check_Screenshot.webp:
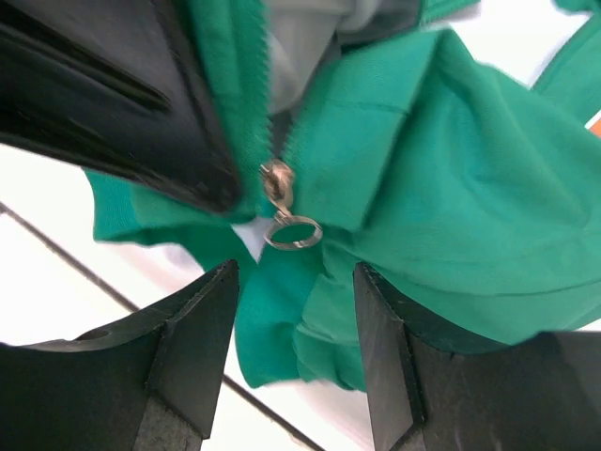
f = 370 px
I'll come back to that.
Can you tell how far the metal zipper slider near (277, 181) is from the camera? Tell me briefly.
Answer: 12.1 cm.
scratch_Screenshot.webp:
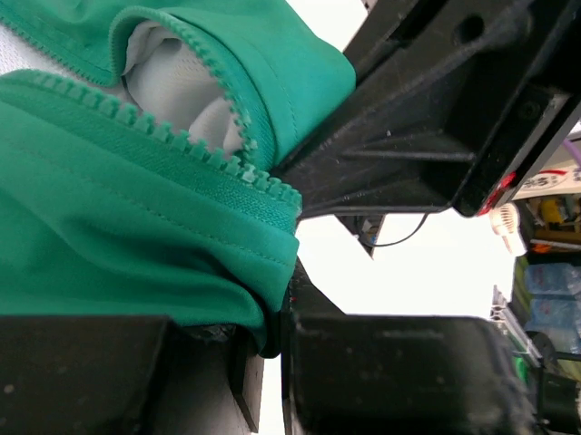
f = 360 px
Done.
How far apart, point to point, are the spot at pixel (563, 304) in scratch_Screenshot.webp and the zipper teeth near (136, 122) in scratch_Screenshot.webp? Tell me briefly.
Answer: Roughly 415.8 cm in a straight line.
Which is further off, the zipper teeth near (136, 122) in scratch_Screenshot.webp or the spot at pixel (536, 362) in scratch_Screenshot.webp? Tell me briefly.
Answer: Farther: the spot at pixel (536, 362) in scratch_Screenshot.webp
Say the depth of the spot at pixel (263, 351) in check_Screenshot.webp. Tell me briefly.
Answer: It's roughly 23.5 cm from the lens.
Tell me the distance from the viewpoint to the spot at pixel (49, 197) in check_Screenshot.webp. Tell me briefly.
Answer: Estimated at 30.7 cm.
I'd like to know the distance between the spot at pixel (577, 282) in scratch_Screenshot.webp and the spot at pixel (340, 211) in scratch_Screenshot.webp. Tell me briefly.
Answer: About 414.0 cm.
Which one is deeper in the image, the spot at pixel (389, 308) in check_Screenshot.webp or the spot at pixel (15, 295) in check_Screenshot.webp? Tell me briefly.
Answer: The spot at pixel (15, 295) in check_Screenshot.webp is farther.
